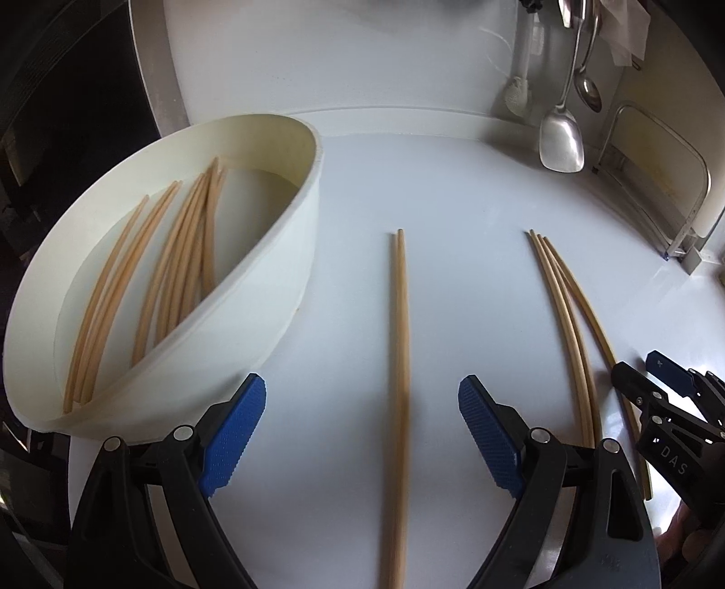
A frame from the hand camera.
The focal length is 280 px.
Q1. Give the depth of point column 571, row 229 relative to the camera.
(A) 105.9cm
(B) 21.9cm
(C) 232.9cm
(D) 48.2cm
A1. B

Q2. Let me know the depth of the white oval tub seen at column 290, row 281.
(A) 16.9cm
(B) 12.0cm
(C) 8.5cm
A2. B

Q3. How much farther from the camera is point column 543, row 246 than point column 473, row 518?
(A) 41.1cm
(B) 84.0cm
(C) 9.9cm
(D) 20.1cm
A3. C

Q4. Is point column 380, row 254 less than 10cm out from the lens?
(A) Yes
(B) No
A4. B

